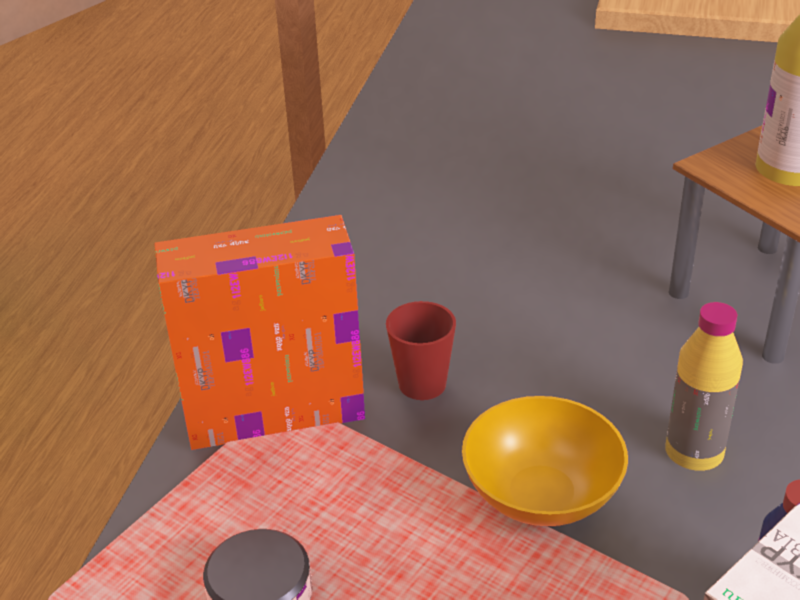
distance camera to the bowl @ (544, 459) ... 104.2 centimetres
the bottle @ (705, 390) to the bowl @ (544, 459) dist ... 15.8 centimetres
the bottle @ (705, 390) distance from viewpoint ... 97.9 centimetres
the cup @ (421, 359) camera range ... 107.9 centimetres
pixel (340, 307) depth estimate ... 101.4 centimetres
